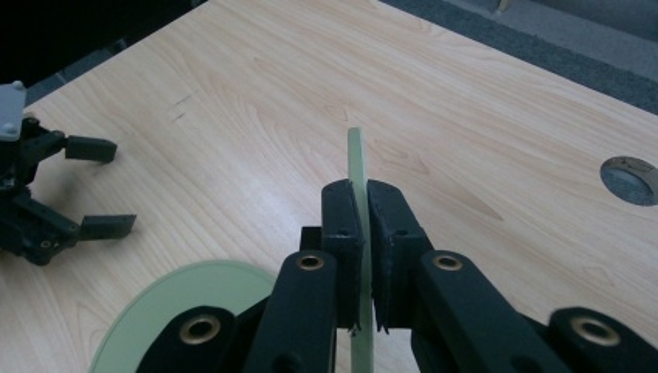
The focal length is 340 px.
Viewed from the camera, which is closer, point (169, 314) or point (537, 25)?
point (169, 314)

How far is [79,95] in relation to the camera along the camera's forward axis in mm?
408

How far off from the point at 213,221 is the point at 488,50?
35.1cm

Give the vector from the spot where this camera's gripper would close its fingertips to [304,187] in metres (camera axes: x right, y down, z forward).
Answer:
(-0.030, -0.005, 0.197)

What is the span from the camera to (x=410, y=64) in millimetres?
384

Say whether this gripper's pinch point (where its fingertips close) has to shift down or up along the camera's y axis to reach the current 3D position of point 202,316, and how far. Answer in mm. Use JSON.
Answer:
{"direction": "down", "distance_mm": 16}

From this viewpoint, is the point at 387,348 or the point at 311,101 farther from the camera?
the point at 311,101

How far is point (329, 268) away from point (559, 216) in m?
0.276

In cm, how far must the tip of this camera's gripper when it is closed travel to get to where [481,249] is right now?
19.4

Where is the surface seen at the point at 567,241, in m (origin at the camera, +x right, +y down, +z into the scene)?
(0.186, 0.043, 0.261)

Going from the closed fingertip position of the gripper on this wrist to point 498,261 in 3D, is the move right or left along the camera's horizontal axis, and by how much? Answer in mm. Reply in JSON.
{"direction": "right", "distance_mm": 122}

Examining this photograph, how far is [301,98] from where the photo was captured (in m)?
0.370

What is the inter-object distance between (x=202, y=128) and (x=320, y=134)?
0.422 ft

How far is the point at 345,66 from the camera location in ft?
1.284

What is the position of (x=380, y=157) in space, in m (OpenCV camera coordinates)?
(0.050, -0.027, 0.319)

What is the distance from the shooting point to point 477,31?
1308 mm

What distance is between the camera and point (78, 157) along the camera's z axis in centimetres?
32.3

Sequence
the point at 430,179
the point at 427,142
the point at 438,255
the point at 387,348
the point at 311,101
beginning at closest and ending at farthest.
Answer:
the point at 438,255 → the point at 387,348 → the point at 430,179 → the point at 427,142 → the point at 311,101

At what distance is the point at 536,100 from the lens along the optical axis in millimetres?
340

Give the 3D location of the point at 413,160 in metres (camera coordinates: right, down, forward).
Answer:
(0.079, -0.023, 0.314)

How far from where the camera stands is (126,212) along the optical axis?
12.37 inches

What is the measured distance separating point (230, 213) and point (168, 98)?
0.598 ft

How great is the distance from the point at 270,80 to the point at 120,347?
0.963 ft

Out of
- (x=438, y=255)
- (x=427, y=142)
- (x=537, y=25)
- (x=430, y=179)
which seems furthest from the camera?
(x=537, y=25)

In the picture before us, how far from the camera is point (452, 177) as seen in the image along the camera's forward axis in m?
0.300

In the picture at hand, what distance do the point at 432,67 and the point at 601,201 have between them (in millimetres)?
208

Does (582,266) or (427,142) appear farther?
(427,142)
